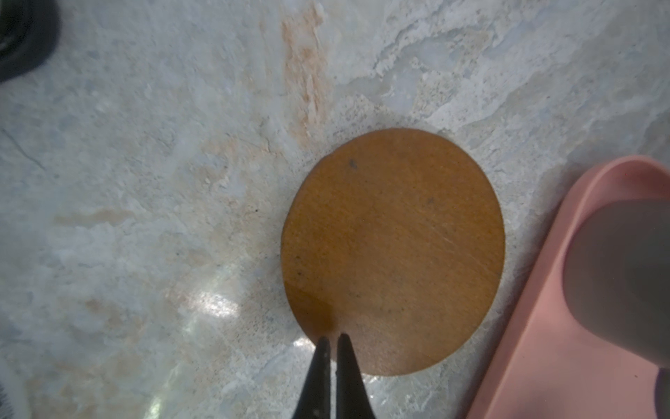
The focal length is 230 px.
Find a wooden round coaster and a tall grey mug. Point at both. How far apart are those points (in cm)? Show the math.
Wooden round coaster: pixel (394, 233), depth ≈ 10.4 cm
Tall grey mug: pixel (605, 307), depth ≈ 11.7 cm
Difference across the image ≈ 11.4 cm
Depth difference = 11.7 - 10.4 = 1.3 cm
Total distance = √(difference across the image² + depth difference²) = √(11.4² + 1.3²) = 11.5 cm
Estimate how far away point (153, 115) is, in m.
0.096
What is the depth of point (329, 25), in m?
0.102
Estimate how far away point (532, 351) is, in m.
0.133
